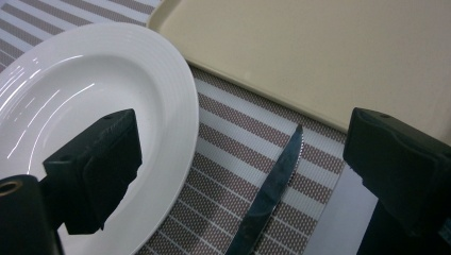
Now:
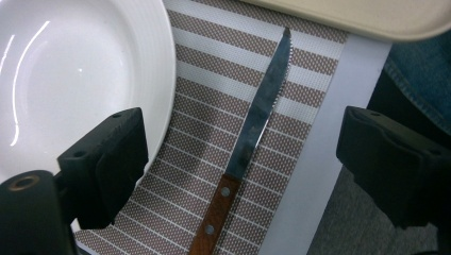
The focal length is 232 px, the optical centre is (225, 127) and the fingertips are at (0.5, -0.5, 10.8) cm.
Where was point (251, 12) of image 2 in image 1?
[269, 106]
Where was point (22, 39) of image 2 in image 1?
[65, 95]
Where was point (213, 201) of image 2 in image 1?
out of view
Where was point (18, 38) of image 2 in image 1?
[62, 93]
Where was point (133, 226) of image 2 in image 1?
out of view
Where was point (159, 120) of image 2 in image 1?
[171, 189]
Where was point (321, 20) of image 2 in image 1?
[331, 124]
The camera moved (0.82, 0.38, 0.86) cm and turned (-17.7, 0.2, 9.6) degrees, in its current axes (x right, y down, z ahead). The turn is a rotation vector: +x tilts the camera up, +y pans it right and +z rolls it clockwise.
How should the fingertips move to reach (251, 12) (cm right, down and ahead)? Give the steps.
Match in image 1: (269, 106)
Lens distortion: small
Without the rotation = (269, 106) rotated by (17.7, -0.2, -9.6) degrees = (261, 22)
Shift in x = 261 - 251 = 10 px
Pixels from centre = 261 - 225 = 36 px
Depth = (focal length × move right - pixels from centre × move ahead) / shift = (232 × 0.82 - 36 × 0.86) / 10 = (190.24 - 30.96) / 10 = 159.28 / 10 = 15.9 cm
Right of the camera = (x - centre x) × depth / focal length = (251 - 225) × 15.9 / 232 = 1.8 cm
Down from the camera = (y - centre y) × depth / focal length = (12 - 127) × 15.9 / 232 = -7.9 cm
Offset = (right, down, depth) - fingertips = (1.8, -7.9, 15.9) - (0.5, -0.5, 10.8) = (1.3, -7.4, 5.1) cm
Is that point where the fingertips would close? no
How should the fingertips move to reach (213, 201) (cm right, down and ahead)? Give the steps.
Match in image 1: out of view, so can't triangulate
Depth ≈ 15.9 cm
Right of the camera = (x - centre x) × depth / focal length = (213 - 225) × 15.9 / 232 = -0.8 cm
Down from the camera = (y - centre y) × depth / focal length = (201 - 127) × 15.9 / 232 = 5.1 cm
Offset = (right, down, depth) - fingertips = (-0.8, 5.1, 15.9) - (0.5, -0.5, 10.8) = (-1.3, 5.6, 5.1) cm
Is that point where the fingertips would close? no
